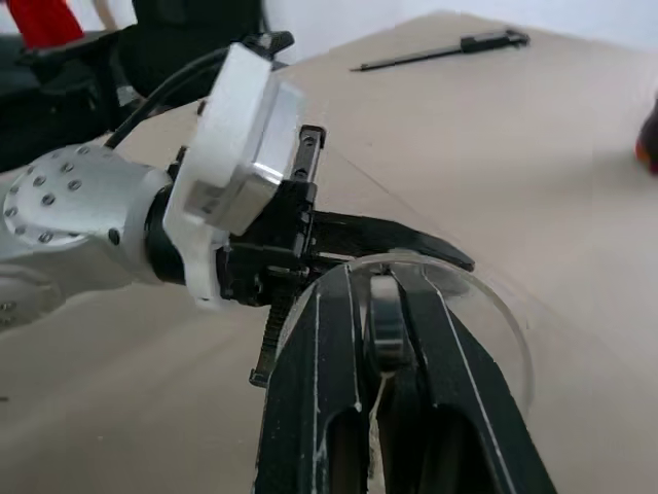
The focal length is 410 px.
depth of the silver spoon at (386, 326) The depth is 6.6 cm.
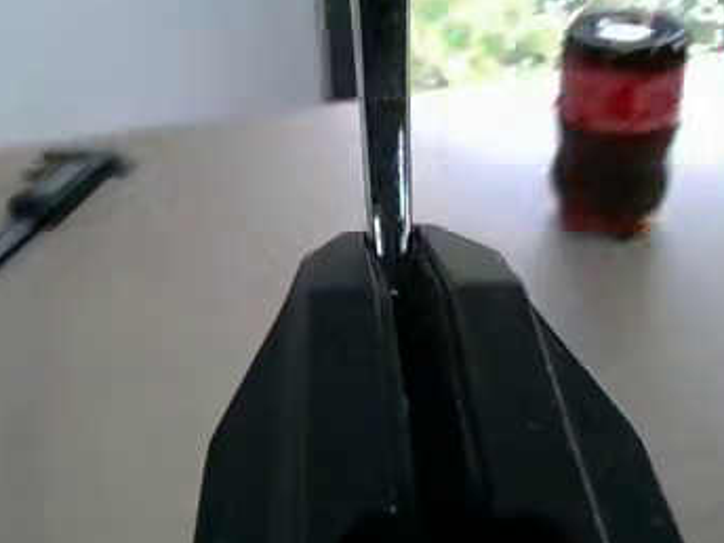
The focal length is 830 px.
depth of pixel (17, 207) The depth is 48.2 cm.
